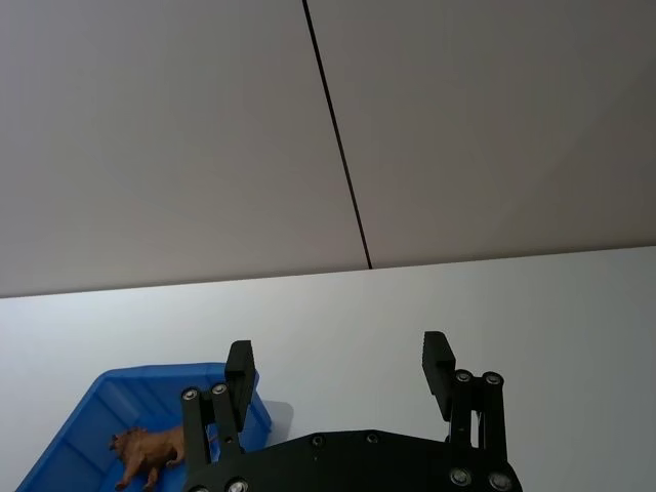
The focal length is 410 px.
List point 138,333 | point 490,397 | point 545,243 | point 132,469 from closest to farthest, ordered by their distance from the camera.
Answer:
1. point 490,397
2. point 132,469
3. point 545,243
4. point 138,333

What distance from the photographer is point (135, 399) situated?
0.42 metres

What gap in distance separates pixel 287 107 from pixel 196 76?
109 millimetres

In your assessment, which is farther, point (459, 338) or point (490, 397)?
point (459, 338)

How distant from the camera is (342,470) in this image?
0.343ft

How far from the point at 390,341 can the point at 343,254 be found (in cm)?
15.9

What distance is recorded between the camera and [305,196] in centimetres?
52.3

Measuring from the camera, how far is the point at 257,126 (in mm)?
477

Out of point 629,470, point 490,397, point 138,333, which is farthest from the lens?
point 138,333

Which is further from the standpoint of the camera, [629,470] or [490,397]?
[629,470]

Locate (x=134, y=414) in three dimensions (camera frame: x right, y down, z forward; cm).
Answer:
(-20.6, 18.2, 43.2)

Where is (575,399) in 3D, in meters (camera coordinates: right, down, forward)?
(0.216, 0.132, 0.345)

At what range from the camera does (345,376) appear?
42.6cm

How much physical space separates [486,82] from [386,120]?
4.16 inches

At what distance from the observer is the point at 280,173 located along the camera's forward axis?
51.0 cm

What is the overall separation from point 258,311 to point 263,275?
8.5cm

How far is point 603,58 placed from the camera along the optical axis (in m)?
0.37

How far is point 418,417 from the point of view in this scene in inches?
14.48

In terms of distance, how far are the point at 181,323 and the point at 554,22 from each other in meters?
0.56

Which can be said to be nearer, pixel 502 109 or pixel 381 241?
pixel 502 109

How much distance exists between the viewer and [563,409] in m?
0.34

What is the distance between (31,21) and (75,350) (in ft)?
1.40

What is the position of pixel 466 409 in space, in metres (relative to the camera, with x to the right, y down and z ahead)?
(0.048, 0.055, 0.136)
